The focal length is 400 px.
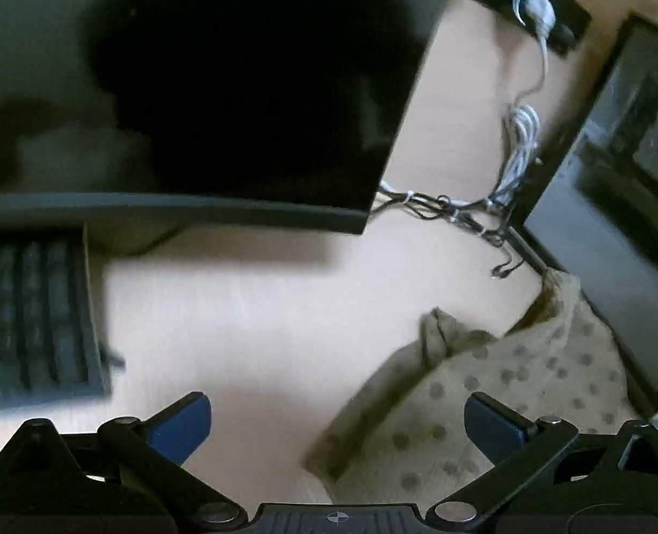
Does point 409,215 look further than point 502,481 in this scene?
Yes

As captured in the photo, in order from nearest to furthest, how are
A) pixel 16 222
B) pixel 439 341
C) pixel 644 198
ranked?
1. pixel 16 222
2. pixel 439 341
3. pixel 644 198

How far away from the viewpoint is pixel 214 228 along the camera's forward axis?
14.24 inches

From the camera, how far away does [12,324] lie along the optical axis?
0.174 metres

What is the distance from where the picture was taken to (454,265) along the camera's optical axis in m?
0.456

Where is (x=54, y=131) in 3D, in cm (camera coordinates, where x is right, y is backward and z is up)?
(-12.5, -14.9, 6.5)

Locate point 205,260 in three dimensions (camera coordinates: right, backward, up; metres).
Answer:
(-0.102, -0.326, 0.006)

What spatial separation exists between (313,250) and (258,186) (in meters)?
0.171

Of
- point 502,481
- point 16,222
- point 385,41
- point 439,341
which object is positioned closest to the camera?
point 502,481

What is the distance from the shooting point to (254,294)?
1.034 feet

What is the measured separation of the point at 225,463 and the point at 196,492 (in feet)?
0.512

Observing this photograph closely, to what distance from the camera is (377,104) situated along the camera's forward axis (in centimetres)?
21.6

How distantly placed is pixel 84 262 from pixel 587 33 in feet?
2.090

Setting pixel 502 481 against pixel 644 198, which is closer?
pixel 502 481

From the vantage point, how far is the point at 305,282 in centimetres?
34.5

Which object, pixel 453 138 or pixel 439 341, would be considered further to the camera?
pixel 453 138

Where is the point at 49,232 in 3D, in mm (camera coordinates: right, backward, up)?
(-173, -210, 25)

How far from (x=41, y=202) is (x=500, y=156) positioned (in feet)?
1.834

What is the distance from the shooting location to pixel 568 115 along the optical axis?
1.672 ft

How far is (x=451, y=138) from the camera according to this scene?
498mm

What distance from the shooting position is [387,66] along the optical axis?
203mm

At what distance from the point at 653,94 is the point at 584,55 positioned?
14.3 cm

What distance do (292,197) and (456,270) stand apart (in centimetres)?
27.7
